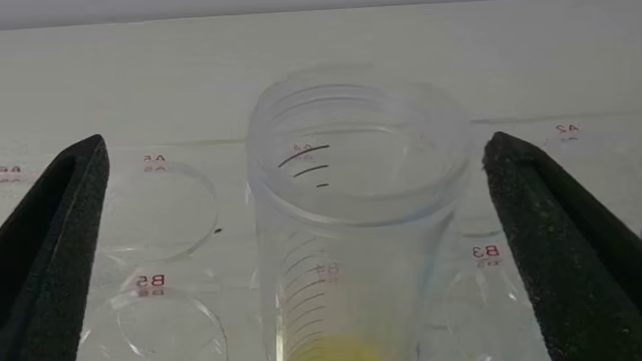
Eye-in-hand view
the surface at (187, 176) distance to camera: 9 inches
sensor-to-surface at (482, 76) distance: 12 inches
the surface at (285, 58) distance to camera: 12 inches
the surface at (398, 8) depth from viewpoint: 13 inches
